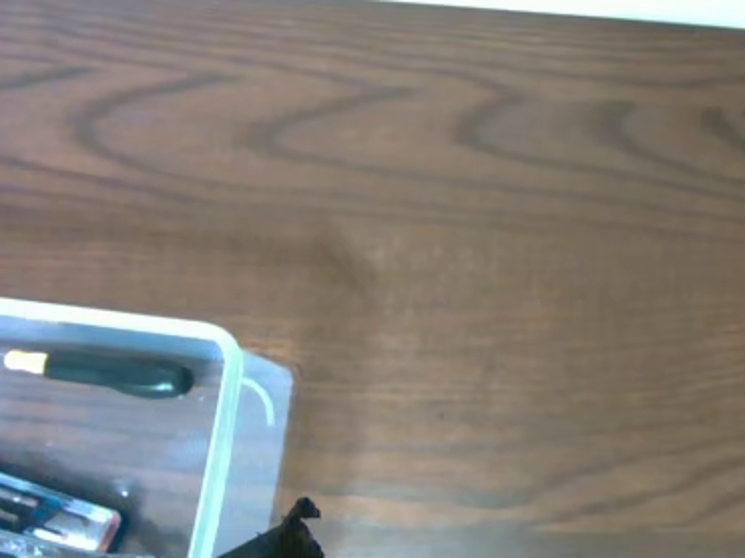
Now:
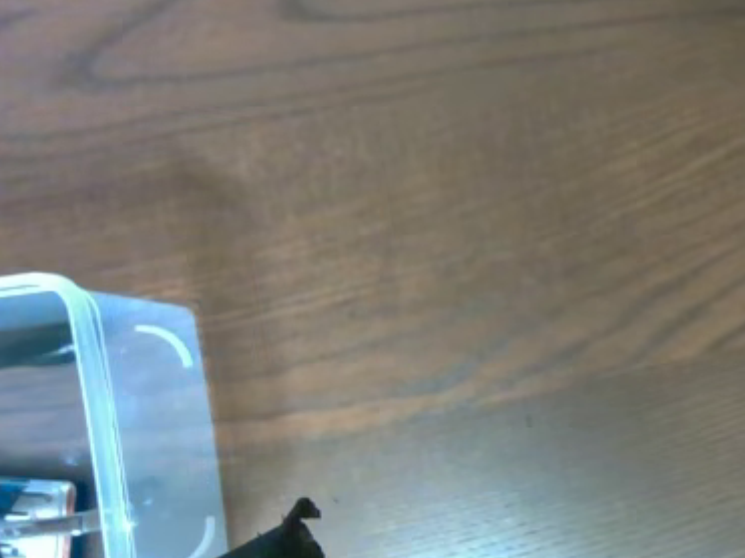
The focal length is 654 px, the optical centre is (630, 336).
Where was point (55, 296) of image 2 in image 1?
[210, 345]
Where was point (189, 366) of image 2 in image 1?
[271, 424]
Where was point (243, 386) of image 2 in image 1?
[317, 457]
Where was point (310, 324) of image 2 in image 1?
[398, 414]
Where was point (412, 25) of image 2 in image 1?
[566, 176]
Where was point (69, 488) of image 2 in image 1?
[112, 519]
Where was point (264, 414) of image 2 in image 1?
[327, 489]
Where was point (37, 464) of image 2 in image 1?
[85, 484]
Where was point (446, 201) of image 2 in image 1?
[555, 335]
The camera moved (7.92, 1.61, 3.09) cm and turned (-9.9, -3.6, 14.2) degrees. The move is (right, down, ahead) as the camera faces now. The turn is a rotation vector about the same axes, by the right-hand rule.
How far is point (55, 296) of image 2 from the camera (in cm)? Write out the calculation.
Match in image 1: (210, 345)
Lens distortion: too large to triangulate
Depth ≈ 29.9 cm
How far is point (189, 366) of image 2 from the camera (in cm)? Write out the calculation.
Match in image 1: (271, 424)
Lens distortion: small
With the camera's turn undone = (271, 424) rotated by (9.9, 3.6, -14.2) degrees = (346, 387)
Disparity in x = 346 - 189 = 157 px
Pixels from centre = 346 - 630 = -284 px
Depth = (focal length · move right - pixels from centre · move ahead) / disparity = (654 · 7.92 - (-284) · 3.09) / 157 = (5179.68 - (-877.56)) / 157 = 6057.24 / 157 = 38.6 cm
